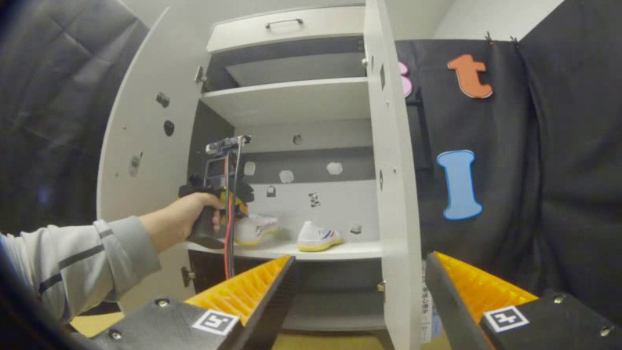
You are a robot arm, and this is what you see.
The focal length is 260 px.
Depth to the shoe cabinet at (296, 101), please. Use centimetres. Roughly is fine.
The distance from the camera to the shoe cabinet at (296, 101) is 69 centimeters.
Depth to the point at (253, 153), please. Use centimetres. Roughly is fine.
The distance from the camera to the point at (253, 153) is 86 centimeters.
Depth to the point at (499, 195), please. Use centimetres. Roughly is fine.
The distance from the camera to the point at (499, 195) is 82 centimeters.
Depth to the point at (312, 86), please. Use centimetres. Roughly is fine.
The distance from the camera to the point at (312, 86) is 60 centimeters.
